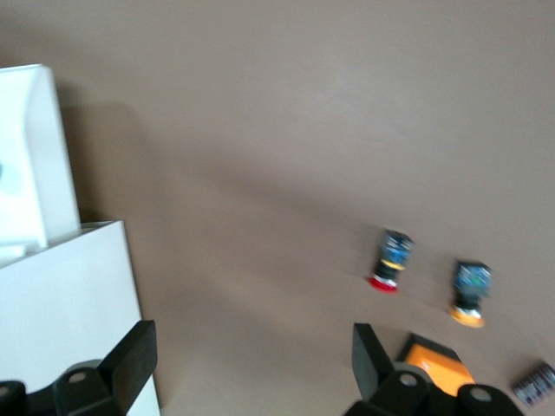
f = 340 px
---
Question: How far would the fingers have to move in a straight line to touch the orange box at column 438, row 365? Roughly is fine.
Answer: 0.37 meters

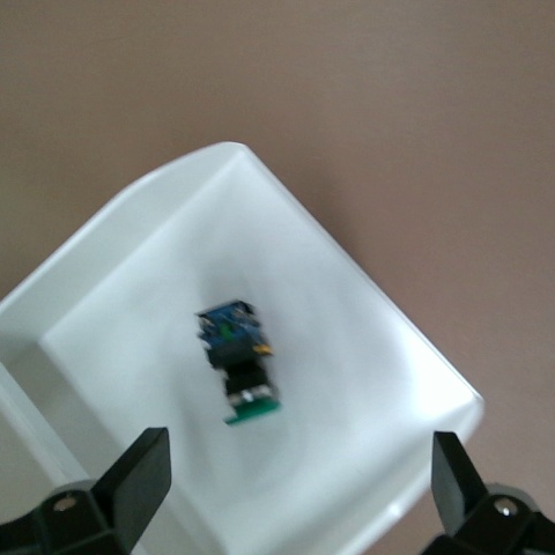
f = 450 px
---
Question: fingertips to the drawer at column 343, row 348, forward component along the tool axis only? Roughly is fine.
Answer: 0.15 meters

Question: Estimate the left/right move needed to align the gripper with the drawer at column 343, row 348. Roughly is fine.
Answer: right 0.02 meters

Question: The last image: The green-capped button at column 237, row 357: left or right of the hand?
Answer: left

